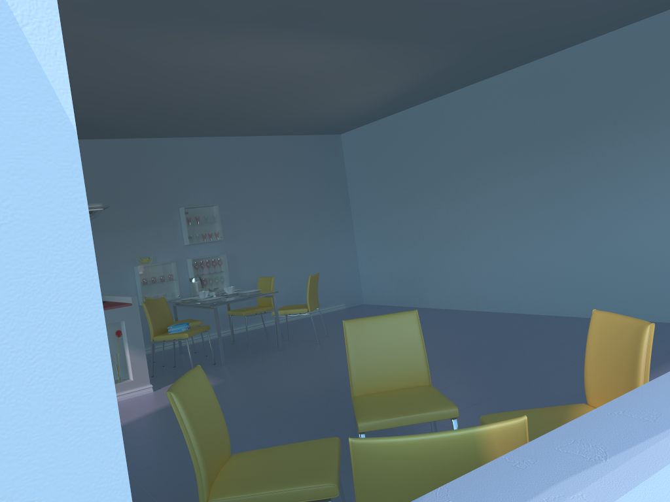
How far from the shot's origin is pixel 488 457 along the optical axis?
3.63 ft

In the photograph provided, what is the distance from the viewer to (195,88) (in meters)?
5.04

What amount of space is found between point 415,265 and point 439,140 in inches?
63.1

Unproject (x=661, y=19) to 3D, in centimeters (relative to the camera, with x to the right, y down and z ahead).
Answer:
(264, -188, 469)

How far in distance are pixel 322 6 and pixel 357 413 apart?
2.54m

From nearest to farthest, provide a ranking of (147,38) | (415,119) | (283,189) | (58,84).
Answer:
(58,84) < (147,38) < (415,119) < (283,189)

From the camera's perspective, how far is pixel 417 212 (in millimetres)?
7218

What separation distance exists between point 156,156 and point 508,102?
4036 millimetres

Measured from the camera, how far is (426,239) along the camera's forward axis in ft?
23.4

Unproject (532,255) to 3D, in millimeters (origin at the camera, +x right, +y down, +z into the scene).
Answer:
(1976, 42, 5793)

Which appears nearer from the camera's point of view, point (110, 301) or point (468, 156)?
point (110, 301)

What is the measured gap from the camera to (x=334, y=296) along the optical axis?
8.22 meters

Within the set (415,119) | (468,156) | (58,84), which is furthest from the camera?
(415,119)

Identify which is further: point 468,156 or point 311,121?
point 311,121

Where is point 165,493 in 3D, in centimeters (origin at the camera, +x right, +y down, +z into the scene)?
(-79, 113, 270)

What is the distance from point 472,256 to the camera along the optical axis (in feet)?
21.4

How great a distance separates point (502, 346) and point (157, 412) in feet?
8.87

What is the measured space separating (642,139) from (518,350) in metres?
2.06

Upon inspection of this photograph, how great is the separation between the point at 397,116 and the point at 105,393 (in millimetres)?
7289

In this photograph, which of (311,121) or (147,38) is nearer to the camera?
(147,38)

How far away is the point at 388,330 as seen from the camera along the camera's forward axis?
8.54 feet

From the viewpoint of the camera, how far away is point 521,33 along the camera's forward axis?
4719mm

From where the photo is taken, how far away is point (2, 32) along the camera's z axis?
37 cm
